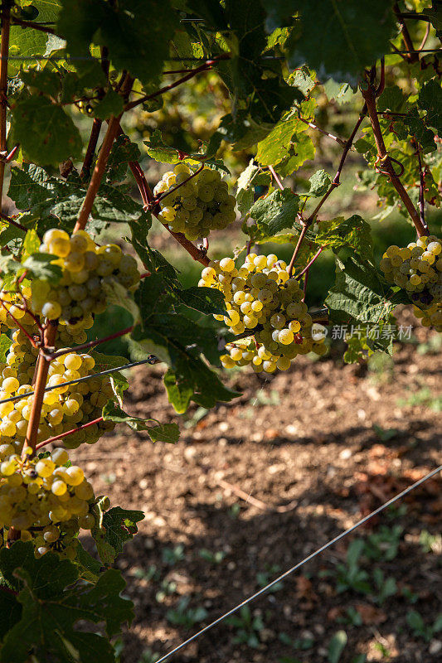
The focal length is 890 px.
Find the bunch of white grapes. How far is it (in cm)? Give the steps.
Pixel: (263, 313)
Opposite edges: (230, 258), (289, 365)
Apparent size = sqrt((289 - 230)**2 + (365 - 258)**2) = 122 px
Actual size ~ 12.7 cm
Distance from the camera = focal length * actual size / apparent size = 890 * 12.7 / 122 = 92.6 cm
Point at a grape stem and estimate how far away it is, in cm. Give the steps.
Pixel: (330, 188)
Opposite edges: (289, 273), (365, 104)
Apparent size = sqrt((365 - 289)**2 + (273 - 104)**2) = 185 px
Actual size ~ 20.8 cm
Distance from the camera = focal length * actual size / apparent size = 890 * 20.8 / 185 = 100.1 cm
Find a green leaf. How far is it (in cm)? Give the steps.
Pixel: (141, 423)
Opposite edges: (103, 409), (178, 437)
Apparent size = sqrt((178 - 103)**2 + (437 - 409)**2) = 80 px
Actual size ~ 7.6 cm
Distance from the camera = focal length * actual size / apparent size = 890 * 7.6 / 80 = 84.5 cm
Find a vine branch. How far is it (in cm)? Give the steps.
Pixel: (388, 159)
Opposite edges: (361, 89), (420, 235)
Apparent size = sqrt((420 - 361)**2 + (235 - 89)**2) = 157 px
Actual size ~ 17.7 cm
Distance from the camera = focal length * actual size / apparent size = 890 * 17.7 / 157 = 100.3 cm
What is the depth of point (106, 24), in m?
0.721
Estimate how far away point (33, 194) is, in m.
0.831
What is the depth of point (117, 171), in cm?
86.3
